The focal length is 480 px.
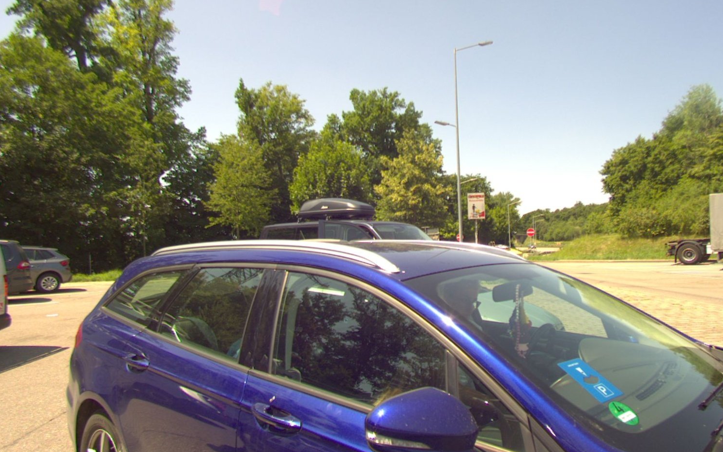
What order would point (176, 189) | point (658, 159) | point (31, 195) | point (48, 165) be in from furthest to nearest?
point (658, 159) > point (176, 189) > point (48, 165) > point (31, 195)

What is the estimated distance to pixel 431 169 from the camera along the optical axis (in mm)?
24242

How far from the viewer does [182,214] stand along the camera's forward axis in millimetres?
39474

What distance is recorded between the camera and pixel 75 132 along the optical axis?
85.9 feet

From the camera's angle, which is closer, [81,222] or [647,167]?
[81,222]

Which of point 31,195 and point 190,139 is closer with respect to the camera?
point 31,195

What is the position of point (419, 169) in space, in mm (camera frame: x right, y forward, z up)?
(3035, 24864, 2813)

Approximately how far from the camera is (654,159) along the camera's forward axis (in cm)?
4387

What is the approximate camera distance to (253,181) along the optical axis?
1309 inches

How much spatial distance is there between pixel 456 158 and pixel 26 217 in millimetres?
22349

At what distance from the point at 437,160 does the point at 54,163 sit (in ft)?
66.8

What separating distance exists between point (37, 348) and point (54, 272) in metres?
10.7

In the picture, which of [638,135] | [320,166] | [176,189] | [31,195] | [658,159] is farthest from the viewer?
[638,135]

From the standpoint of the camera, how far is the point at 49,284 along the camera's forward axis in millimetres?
16449

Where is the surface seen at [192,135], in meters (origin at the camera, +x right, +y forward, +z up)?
(-15.07, 44.57, 7.84)

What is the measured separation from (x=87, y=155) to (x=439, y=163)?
1897 cm

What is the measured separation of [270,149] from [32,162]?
2122 centimetres

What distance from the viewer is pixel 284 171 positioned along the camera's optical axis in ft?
172

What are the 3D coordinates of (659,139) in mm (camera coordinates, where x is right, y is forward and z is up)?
(30250, 47737, 8563)

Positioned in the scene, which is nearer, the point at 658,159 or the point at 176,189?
the point at 176,189

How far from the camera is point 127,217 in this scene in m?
29.4

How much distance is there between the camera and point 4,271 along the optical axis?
7.32m

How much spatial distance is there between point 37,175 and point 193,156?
1766 centimetres
